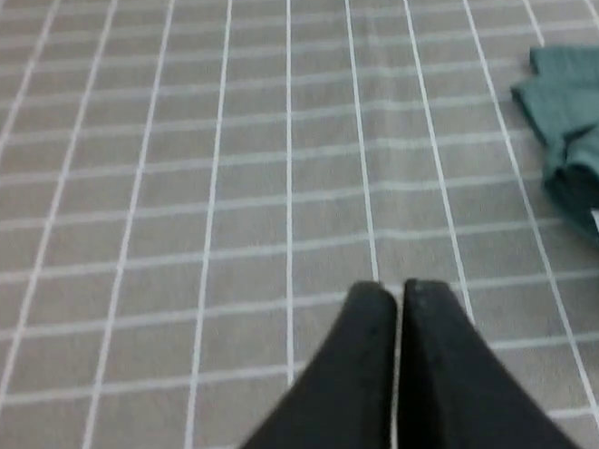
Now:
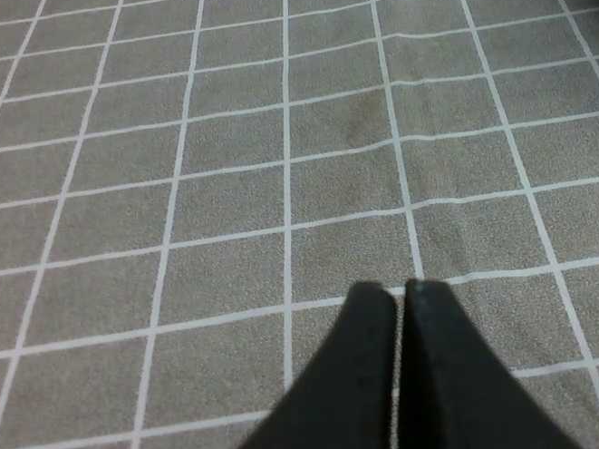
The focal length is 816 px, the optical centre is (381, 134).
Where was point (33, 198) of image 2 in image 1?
[69, 385]
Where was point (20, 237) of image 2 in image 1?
[59, 428]
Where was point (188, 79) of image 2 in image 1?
[203, 262]
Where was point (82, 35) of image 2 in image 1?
[106, 200]
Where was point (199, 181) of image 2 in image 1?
[214, 380]
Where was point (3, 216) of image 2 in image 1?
[43, 403]
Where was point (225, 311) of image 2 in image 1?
out of view
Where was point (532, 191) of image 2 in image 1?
hidden
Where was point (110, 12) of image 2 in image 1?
[131, 176]
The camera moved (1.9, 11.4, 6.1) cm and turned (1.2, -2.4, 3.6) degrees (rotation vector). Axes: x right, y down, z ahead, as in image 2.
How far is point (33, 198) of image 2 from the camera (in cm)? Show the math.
Same point in image 1: (69, 385)
Lens distortion: small
Without the rotation = (69, 385) rotated by (-1.2, 2.4, -3.6) degrees = (122, 418)
Disparity in y = 418 − 198 = 220 px
Pixels from centre = 418 − 134 = 284 px
Depth = (focal length × move down − pixels from centre × move ahead) ÷ disparity = (816 × 11.4 − 284 × 6.1) ÷ 220 = (9302.4 − 1732.4) ÷ 220 = 7570 ÷ 220 = 34.4 cm
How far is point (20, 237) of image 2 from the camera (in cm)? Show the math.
Same point in image 1: (59, 428)
Lens distortion: small
Without the rotation = (59, 428) rotated by (-1.2, 2.4, -3.6) degrees = (115, 461)
Disparity in y = 461 − 237 = 224 px
Pixels from centre = 461 − 134 = 327 px
Depth = (focal length × move down − pixels from centre × move ahead) ÷ disparity = (816 × 11.4 − 327 × 6.1) ÷ 224 = (9302.4 − 1994.7) ÷ 224 = 7307.7 ÷ 224 = 32.6 cm
